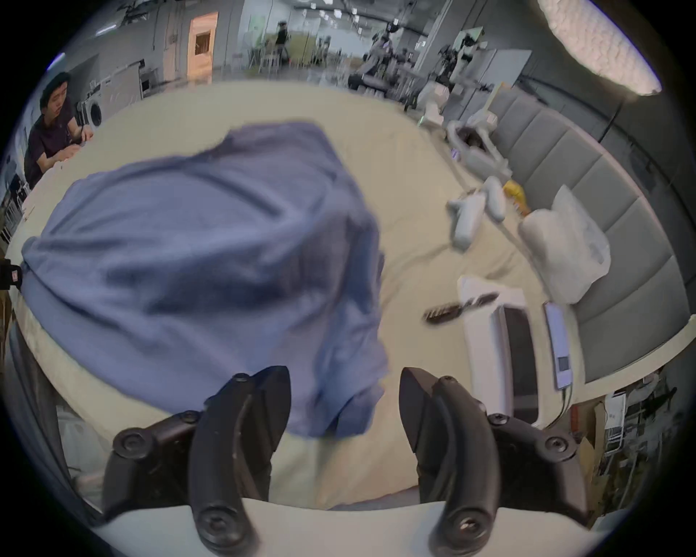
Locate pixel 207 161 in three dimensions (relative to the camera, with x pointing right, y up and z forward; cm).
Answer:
(-20.1, 16.6, 21.6)

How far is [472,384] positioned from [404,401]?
0.123 meters

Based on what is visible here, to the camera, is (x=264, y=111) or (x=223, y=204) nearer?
(x=223, y=204)

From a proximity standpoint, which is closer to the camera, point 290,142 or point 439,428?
point 439,428

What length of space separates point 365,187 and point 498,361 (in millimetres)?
281

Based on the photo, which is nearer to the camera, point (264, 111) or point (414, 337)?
point (414, 337)

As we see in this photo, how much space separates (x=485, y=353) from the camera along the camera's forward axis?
187mm

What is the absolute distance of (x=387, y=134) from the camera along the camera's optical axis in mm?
412

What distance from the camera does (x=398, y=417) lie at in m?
0.139

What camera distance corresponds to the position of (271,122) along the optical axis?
1.001ft

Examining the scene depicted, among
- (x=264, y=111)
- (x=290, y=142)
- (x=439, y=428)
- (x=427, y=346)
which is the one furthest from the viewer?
(x=264, y=111)

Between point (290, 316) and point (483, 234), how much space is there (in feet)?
1.106

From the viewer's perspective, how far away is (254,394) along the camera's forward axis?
0.069 m

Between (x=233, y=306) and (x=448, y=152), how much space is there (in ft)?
2.132

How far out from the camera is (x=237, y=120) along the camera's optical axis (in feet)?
0.977

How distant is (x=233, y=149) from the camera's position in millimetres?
239

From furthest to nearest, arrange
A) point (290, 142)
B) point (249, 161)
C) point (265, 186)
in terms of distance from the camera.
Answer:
1. point (290, 142)
2. point (249, 161)
3. point (265, 186)

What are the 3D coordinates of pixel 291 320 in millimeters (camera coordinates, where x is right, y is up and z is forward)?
(-43, -31, 149)

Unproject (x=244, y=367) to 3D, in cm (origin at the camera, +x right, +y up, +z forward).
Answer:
(-7.6, -6.5, 13.0)

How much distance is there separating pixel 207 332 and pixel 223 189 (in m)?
0.170

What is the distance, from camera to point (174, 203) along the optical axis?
17.4 cm

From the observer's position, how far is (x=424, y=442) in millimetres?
67

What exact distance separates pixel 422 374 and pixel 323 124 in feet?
1.529
